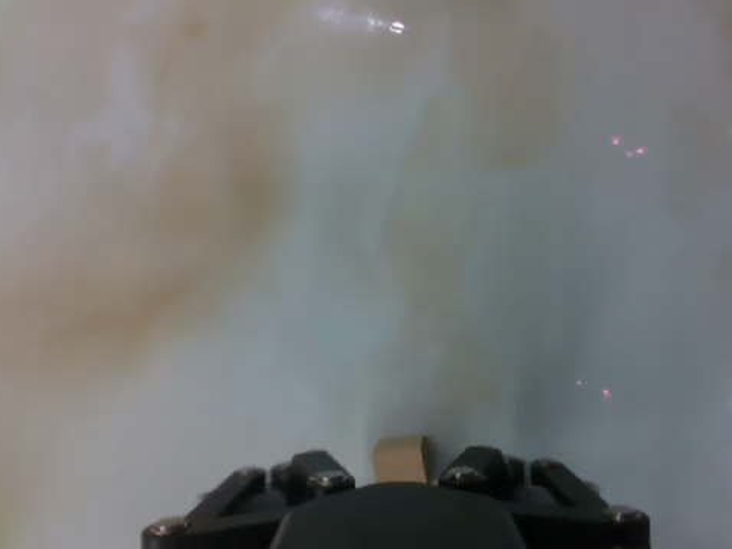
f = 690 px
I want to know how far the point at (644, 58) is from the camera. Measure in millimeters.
271mm, roughly.
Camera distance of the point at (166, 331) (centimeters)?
28.7cm or so.
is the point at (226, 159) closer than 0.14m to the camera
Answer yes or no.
no
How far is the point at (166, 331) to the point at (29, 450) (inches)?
Best guess: 2.9in.
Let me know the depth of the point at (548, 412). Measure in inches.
I'd estimate 10.9in.
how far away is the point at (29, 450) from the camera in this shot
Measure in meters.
The depth is 0.291m.
